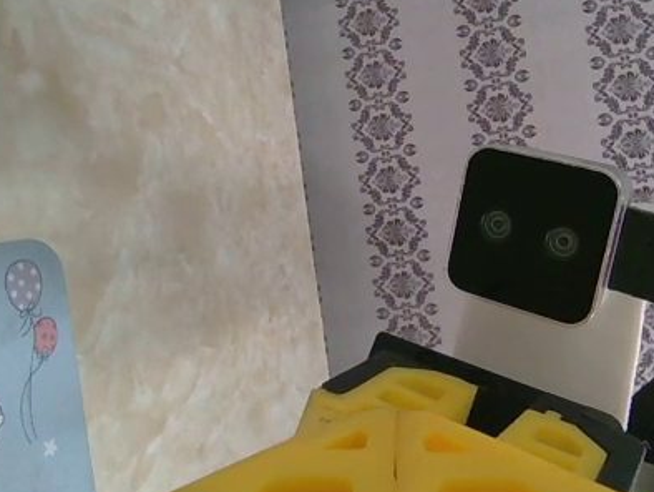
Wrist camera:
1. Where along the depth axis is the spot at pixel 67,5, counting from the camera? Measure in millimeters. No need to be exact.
Roughly 371 mm
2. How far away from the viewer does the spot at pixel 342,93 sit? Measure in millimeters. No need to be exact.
Roughly 738 mm
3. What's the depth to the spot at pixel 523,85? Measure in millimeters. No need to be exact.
Roughly 669 mm
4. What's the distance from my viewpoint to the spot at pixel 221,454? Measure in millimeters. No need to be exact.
Roughly 476 mm
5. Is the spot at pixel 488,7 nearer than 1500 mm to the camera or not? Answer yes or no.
Yes
